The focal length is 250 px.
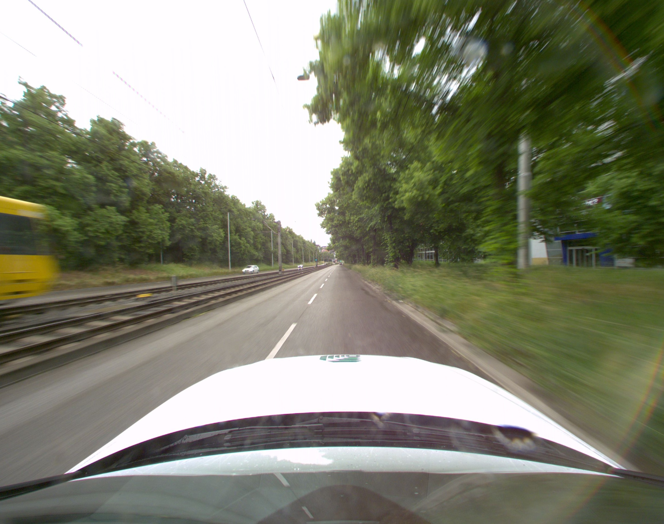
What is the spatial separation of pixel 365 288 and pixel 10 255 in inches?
537

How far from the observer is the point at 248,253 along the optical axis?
53.7 metres

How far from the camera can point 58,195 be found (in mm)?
18631

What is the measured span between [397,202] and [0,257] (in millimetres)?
14185

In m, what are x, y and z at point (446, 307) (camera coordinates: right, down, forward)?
(2.16, 0.90, 4.86)

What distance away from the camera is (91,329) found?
5.95m

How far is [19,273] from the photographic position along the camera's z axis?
24.4 feet

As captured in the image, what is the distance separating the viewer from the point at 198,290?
14140mm

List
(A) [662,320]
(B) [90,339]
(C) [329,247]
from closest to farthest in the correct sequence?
(A) [662,320] < (B) [90,339] < (C) [329,247]

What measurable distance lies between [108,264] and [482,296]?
100 feet

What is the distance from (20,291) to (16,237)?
180 cm

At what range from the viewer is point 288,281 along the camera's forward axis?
20.6 metres

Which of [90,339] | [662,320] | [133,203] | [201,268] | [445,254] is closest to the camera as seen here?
[662,320]

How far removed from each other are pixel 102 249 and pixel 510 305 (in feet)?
101

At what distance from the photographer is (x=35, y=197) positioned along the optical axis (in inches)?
704

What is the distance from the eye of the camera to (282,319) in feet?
21.7

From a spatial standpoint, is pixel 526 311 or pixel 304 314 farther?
pixel 304 314

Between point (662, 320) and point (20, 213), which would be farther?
point (20, 213)

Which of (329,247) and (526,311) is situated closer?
(526,311)

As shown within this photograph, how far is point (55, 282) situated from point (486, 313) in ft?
41.6

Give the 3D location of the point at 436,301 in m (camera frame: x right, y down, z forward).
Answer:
(2.42, 0.97, 6.01)

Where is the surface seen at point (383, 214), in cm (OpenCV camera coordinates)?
(287, -278, 1519)

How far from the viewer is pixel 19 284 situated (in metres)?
7.44
